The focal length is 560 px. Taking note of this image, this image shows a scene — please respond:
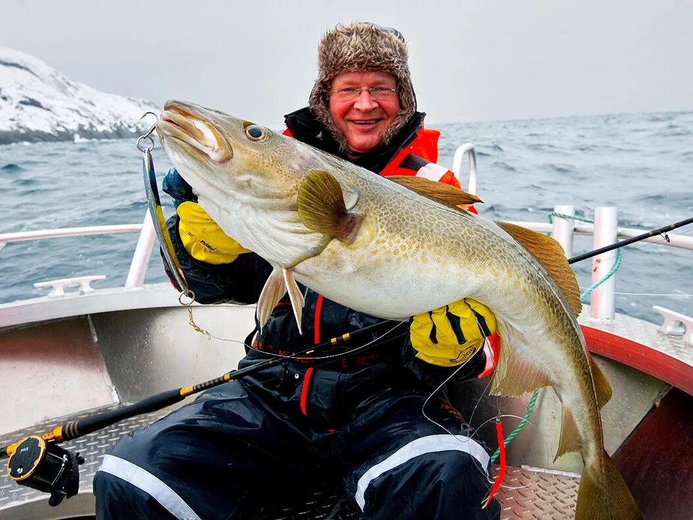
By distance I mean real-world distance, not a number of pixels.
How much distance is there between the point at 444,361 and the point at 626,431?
1.58m

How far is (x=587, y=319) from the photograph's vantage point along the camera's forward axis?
11.4ft

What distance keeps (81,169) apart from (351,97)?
2356 cm

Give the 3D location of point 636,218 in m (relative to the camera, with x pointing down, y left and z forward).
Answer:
(-0.86, -5.94, 11.57)

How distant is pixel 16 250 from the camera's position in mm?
10806

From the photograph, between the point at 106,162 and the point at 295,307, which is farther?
the point at 106,162

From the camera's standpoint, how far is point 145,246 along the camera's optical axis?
427 centimetres

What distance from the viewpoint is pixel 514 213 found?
12.0m

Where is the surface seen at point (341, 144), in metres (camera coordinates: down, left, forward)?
(-0.64, 0.03, 3.10)

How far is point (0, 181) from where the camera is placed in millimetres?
19609

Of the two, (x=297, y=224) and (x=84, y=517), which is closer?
(x=297, y=224)

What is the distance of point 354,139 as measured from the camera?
3039mm

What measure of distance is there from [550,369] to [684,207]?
12.3 m

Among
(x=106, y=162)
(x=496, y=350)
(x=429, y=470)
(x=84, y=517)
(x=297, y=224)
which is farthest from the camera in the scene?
(x=106, y=162)

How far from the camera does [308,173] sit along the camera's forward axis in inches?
69.3

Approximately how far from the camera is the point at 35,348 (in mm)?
4037

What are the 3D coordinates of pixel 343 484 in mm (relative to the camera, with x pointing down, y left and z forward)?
(1035, 16, 2577)

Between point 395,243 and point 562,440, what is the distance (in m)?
1.09

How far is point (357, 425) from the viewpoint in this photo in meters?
2.53

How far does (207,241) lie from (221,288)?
329 millimetres

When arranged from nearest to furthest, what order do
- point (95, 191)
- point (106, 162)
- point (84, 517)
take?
point (84, 517) → point (95, 191) → point (106, 162)

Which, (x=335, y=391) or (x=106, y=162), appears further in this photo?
(x=106, y=162)

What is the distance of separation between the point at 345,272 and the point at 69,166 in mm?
26671
